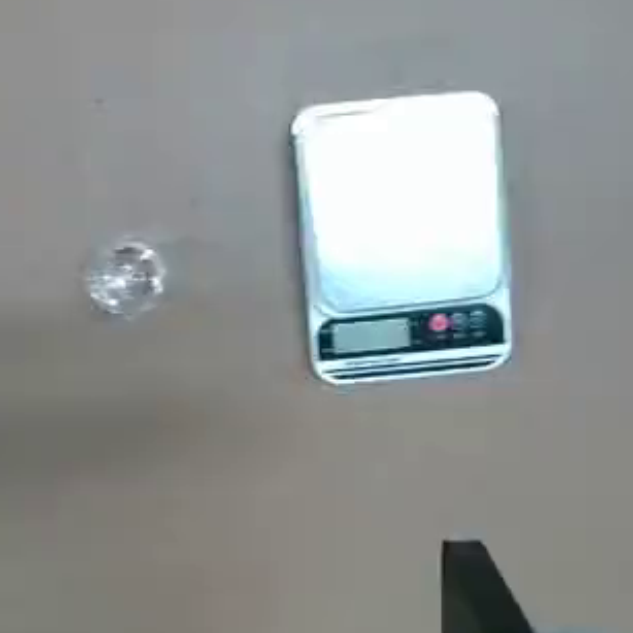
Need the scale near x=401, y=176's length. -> Estimated 0.203 m.
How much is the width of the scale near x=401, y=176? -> Looks like 0.145 m.
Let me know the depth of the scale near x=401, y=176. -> About 0.560 m.
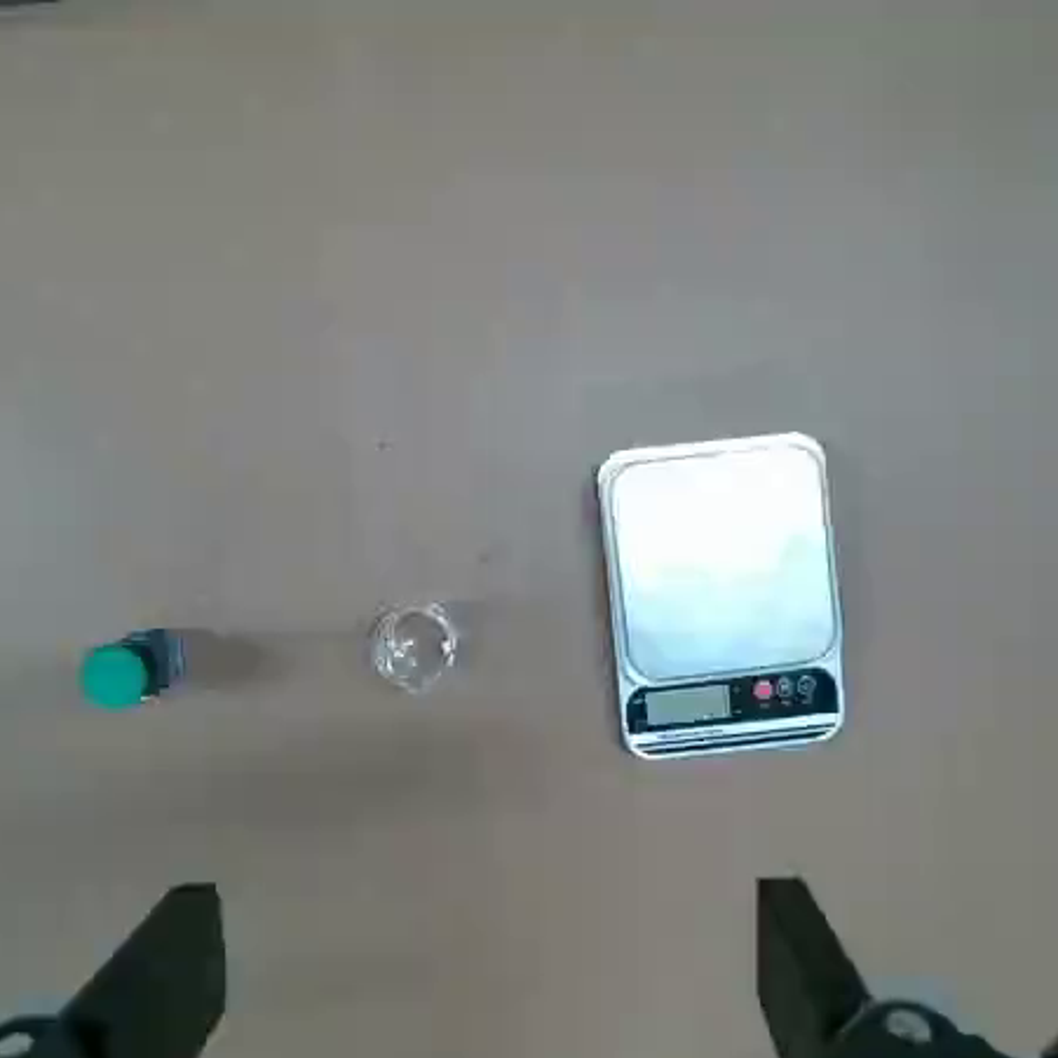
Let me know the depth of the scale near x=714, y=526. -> About 0.573 m.
